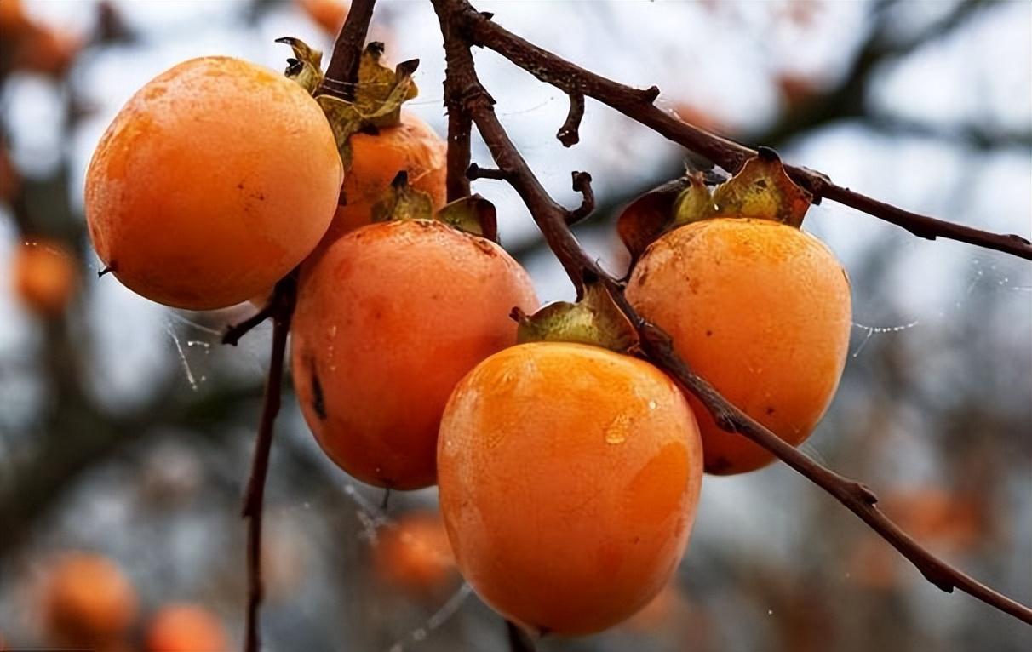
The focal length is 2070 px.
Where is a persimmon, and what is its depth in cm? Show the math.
Location: (568, 483)
Endpoints: (559, 342), (576, 633)
Size in pixels = sqrt((576 - 559)^2 + (633 - 342)^2) = 291 px
Physical size: about 6.9 cm
Depth = focal length * physical size / size in pixels = 2070 * 6.9 / 291 = 49.1 cm
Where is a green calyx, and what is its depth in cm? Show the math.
Location: (720, 201)
Endpoints: (617, 224), (803, 189)
Size in pixels = sqrt((803 - 617)^2 + (224 - 189)^2) = 189 px
Physical size: about 5.0 cm
Depth = focal length * physical size / size in pixels = 2070 * 5.0 / 189 = 54.8 cm
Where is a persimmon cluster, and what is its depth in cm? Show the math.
Location: (452, 339)
Endpoints: (101, 142), (767, 462)
Size in pixels = sqrt((767 - 101)^2 + (462 - 142)^2) = 739 px
Physical size: about 18.4 cm
Depth = focal length * physical size / size in pixels = 2070 * 18.4 / 739 = 51.5 cm
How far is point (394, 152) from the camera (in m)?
0.576
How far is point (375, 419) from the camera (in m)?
0.531
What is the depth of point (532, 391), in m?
0.487
